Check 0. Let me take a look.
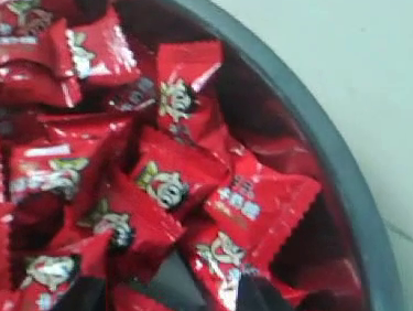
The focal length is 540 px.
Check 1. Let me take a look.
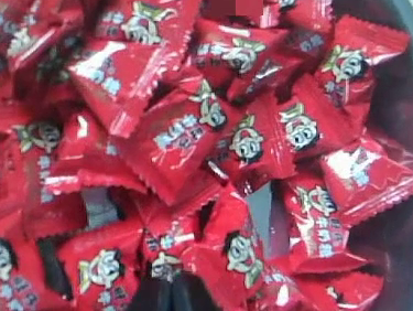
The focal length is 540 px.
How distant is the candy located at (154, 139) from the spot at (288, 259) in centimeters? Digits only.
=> 6.5
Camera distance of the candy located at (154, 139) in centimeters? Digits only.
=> 16.1
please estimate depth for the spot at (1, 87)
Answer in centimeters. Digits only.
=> 16.3
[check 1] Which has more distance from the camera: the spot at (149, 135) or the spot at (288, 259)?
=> spot at (288, 259)
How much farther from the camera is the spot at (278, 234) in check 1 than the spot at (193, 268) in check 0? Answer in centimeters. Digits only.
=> 3.3
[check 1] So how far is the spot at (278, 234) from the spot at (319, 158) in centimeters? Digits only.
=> 3.1
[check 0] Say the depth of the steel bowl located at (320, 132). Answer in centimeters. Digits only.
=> 14.9
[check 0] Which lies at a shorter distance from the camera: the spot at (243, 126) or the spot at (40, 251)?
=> spot at (40, 251)
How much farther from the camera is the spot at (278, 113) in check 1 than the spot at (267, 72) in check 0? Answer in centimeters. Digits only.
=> 3.3
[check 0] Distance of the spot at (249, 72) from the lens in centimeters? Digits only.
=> 15.6
